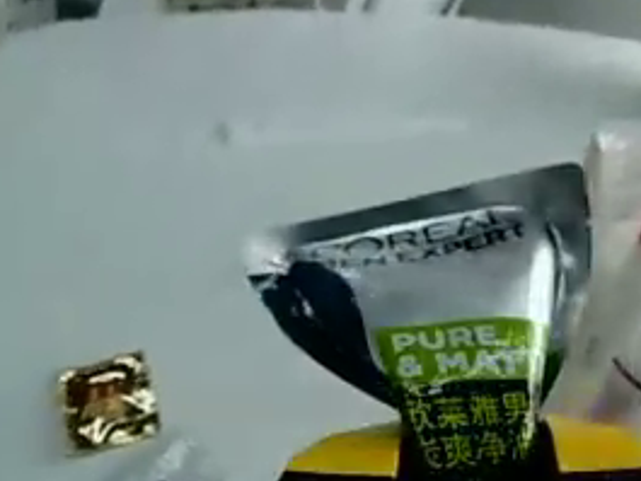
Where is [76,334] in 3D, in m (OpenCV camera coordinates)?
(-0.172, 0.065, 0.320)

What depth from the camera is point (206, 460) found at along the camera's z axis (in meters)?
0.259

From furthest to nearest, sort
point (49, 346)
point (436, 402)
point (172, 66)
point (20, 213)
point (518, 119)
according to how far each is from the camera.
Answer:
point (172, 66) > point (518, 119) > point (20, 213) > point (49, 346) > point (436, 402)

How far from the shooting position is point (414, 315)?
0.401ft

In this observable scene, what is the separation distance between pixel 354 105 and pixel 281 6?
3262 millimetres

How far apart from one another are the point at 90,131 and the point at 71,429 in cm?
38.1

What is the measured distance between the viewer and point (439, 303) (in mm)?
122

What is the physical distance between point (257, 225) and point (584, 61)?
2.951ft

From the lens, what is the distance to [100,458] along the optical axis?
25.2 centimetres

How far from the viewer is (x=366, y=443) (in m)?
0.102

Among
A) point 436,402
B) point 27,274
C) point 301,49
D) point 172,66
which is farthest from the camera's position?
point 301,49

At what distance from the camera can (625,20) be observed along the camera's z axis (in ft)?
7.101

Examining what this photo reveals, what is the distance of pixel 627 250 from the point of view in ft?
0.721

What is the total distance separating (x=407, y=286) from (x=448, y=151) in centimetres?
45.3

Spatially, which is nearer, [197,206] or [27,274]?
[27,274]

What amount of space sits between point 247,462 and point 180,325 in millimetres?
111

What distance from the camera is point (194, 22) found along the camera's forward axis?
0.934 meters

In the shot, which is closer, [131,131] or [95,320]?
[95,320]

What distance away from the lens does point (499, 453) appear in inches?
3.73

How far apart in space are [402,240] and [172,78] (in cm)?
62.5

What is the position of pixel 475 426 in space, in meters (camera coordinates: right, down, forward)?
(0.030, 0.039, 0.099)

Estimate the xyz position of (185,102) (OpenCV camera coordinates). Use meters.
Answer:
(-0.178, -0.168, 0.620)

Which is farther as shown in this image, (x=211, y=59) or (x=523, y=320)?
(x=211, y=59)
